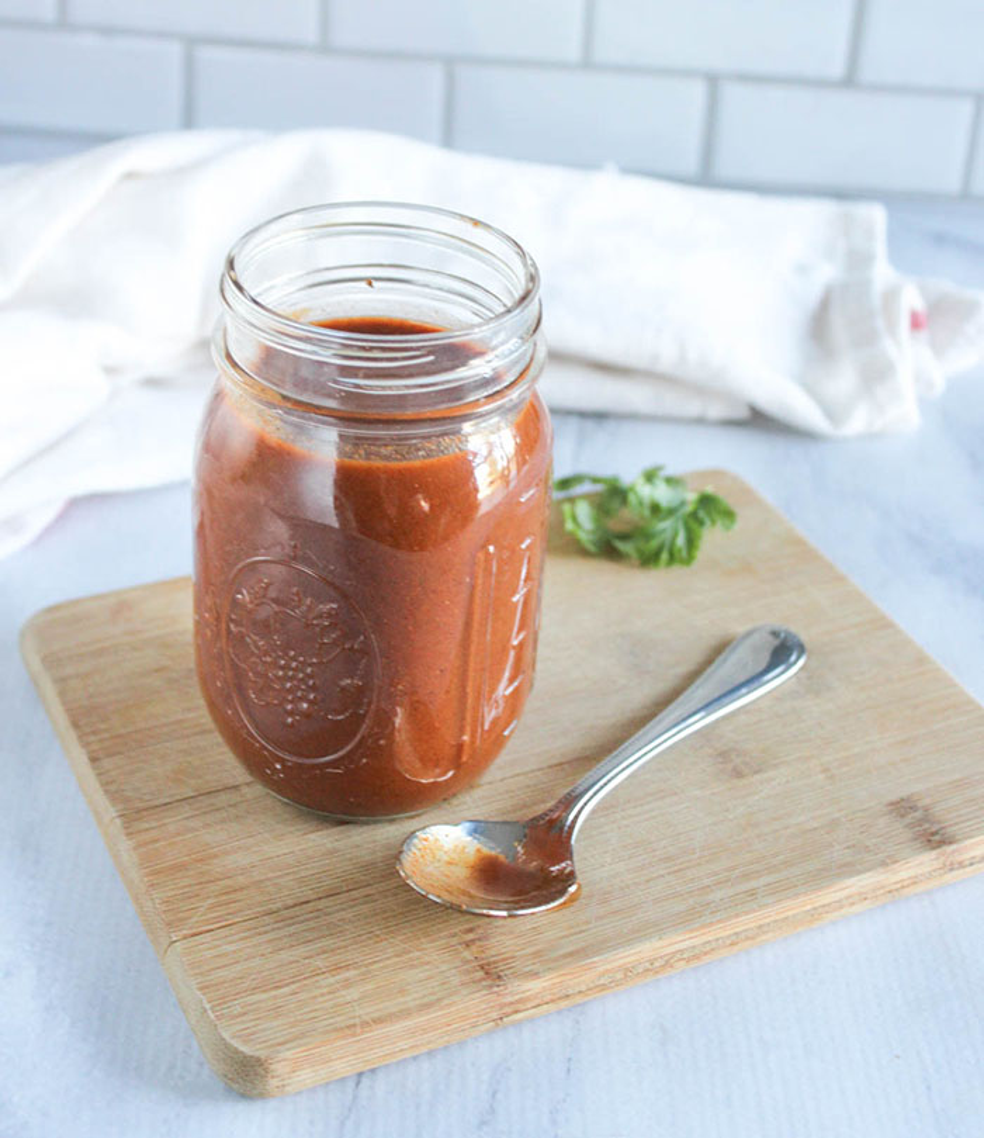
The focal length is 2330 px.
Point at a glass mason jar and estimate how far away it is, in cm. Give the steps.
Position in the image: (371, 507)
Edge pixels: (359, 815), (384, 207)
Span in the image = sqrt((384 - 359)**2 + (815 - 207)**2) = 609 px
Physical span ~ 13.5 cm
Distance = focal length * physical span / span in the image = 2330 * 13.5 / 609 = 51.7 cm
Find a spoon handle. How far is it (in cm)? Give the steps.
Position in the image: (689, 715)
Edge pixels: (543, 819), (793, 633)
Span in the image = sqrt((793 - 543)**2 + (819 - 633)**2) = 312 px
Physical span ~ 7.9 cm
Distance = focal length * physical span / span in the image = 2330 * 7.9 / 312 = 59.0 cm
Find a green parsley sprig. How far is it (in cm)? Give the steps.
Position in the image: (641, 516)
Edge pixels: (561, 507), (733, 525)
Span in the image = sqrt((733 - 561)**2 + (525 - 507)**2) = 173 px
Physical span ~ 4.9 cm
Distance = focal length * physical span / span in the image = 2330 * 4.9 / 173 = 66.0 cm
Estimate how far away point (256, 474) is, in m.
0.504
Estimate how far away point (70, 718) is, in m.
0.578
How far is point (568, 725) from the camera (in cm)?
58.8
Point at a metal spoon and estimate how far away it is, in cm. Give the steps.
Position in the image: (551, 833)
Edge pixels: (436, 900), (799, 639)
Span in the image = sqrt((799 - 436)**2 + (900 - 639)**2) = 447 px
Physical span ~ 10.3 cm
Distance = focal length * physical span / span in the image = 2330 * 10.3 / 447 = 53.7 cm
